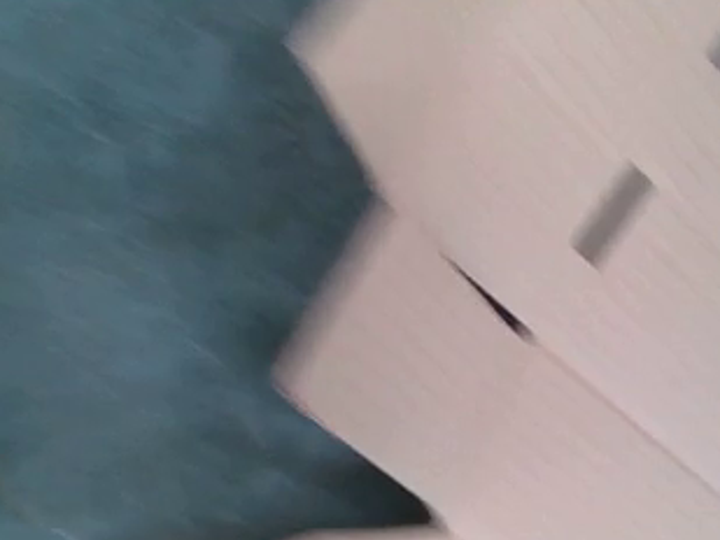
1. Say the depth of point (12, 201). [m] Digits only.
0.163
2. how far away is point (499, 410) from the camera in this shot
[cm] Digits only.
17.6
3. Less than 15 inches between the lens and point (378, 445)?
Yes
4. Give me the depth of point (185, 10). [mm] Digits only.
184
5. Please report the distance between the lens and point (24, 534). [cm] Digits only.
15.3
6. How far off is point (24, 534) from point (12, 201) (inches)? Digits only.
2.3
